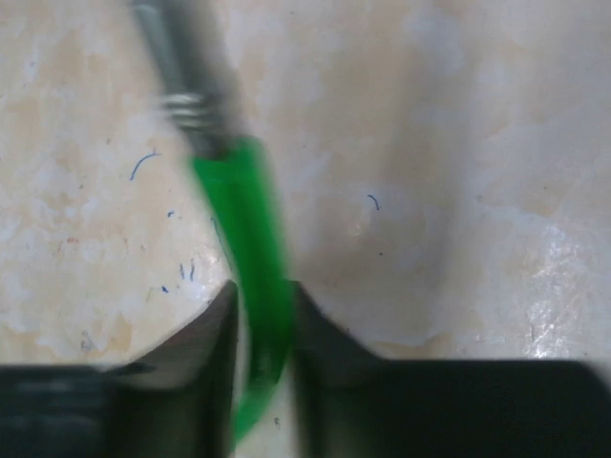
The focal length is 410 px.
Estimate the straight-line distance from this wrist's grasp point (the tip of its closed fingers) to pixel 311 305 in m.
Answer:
0.036

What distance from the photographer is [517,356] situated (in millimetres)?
140

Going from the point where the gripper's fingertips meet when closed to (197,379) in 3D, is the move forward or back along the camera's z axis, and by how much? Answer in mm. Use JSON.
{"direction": "back", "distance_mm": 86}

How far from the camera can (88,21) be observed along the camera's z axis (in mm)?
190

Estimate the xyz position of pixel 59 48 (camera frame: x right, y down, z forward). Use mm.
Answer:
(-123, -91, 198)

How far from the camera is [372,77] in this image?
0.490 ft

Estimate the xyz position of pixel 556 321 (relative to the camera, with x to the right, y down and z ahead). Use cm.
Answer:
(8.0, 2.9, 13.6)

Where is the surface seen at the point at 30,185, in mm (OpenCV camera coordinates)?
(-149, -24, 212)

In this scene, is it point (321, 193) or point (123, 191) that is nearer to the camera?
point (321, 193)

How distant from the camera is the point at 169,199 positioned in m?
0.182

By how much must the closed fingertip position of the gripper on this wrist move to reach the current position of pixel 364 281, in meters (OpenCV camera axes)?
(0.036, -0.002, 0.008)

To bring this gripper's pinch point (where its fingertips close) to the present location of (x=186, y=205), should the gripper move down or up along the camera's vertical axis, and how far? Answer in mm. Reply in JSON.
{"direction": "up", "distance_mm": 32}

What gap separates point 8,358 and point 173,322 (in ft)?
0.422

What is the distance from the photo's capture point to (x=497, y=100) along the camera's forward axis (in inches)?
5.38

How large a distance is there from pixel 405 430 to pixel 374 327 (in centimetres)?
12.7

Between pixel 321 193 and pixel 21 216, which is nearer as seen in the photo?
pixel 321 193

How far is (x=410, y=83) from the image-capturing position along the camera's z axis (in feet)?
0.476

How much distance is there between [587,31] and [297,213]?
10.7 cm

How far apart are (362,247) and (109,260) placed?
0.125 meters

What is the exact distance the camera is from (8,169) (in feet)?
0.712

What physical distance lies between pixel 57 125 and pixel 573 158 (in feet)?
0.730

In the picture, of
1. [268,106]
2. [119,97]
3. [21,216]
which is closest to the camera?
[268,106]

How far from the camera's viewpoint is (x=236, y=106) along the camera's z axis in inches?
6.61

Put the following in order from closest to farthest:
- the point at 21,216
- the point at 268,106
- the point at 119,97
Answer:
1. the point at 268,106
2. the point at 119,97
3. the point at 21,216

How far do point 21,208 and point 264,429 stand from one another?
6.89 inches

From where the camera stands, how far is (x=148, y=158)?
18.5cm
